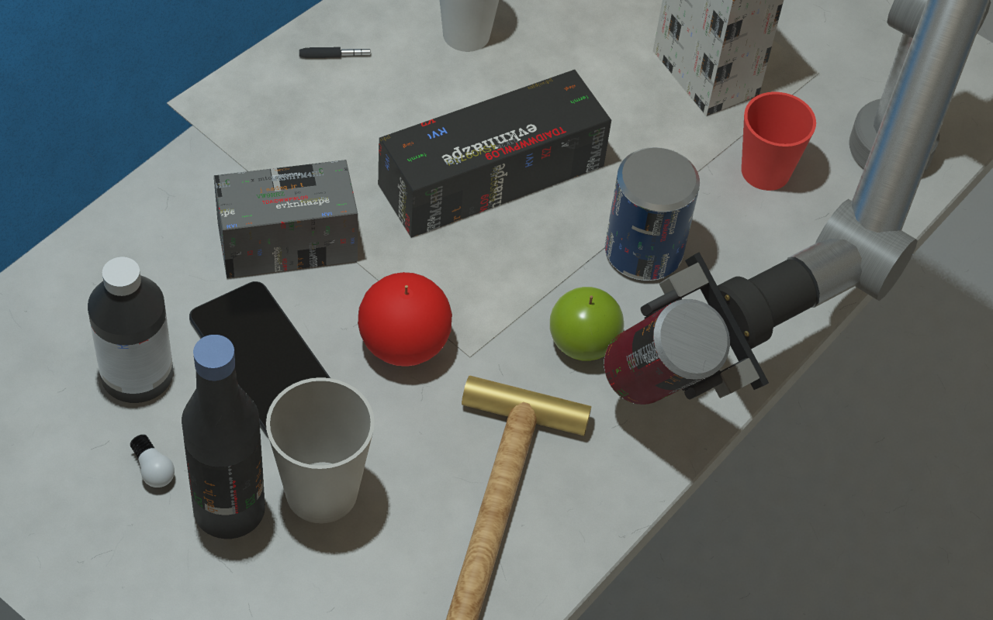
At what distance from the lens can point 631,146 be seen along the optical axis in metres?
1.861

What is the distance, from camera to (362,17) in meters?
1.940

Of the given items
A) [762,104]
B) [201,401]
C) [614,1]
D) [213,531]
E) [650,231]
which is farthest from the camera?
[614,1]

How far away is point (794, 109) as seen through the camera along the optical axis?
1.817 meters

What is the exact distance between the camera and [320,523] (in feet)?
5.241

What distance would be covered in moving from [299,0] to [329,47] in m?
0.606

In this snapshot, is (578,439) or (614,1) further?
(614,1)

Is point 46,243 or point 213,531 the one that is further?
point 46,243

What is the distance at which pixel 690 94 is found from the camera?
1.901 m

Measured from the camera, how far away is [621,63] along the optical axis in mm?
1925

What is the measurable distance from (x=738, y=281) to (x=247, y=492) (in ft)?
1.451

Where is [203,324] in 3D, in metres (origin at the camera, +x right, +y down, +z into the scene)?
(-0.260, 0.013, 1.698)

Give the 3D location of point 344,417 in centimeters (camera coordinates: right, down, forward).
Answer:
(-12.6, 8.9, 157.7)

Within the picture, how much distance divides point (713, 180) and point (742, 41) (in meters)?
0.135

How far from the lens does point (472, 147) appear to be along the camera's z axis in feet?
5.764

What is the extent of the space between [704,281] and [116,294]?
0.485m

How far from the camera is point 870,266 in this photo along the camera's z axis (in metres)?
1.632
